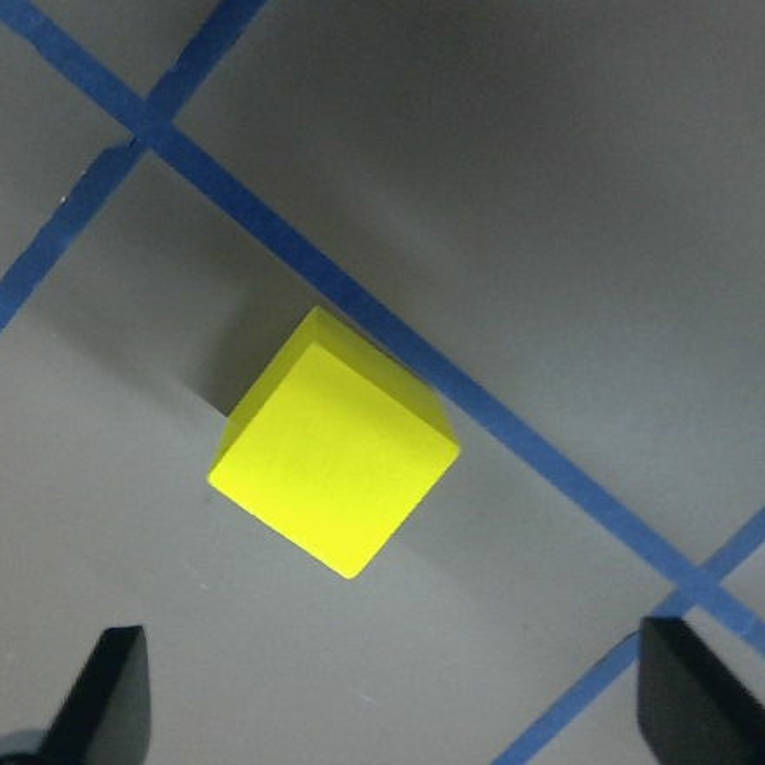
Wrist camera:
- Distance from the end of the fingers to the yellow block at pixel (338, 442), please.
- I'd put it at 2.0 in.
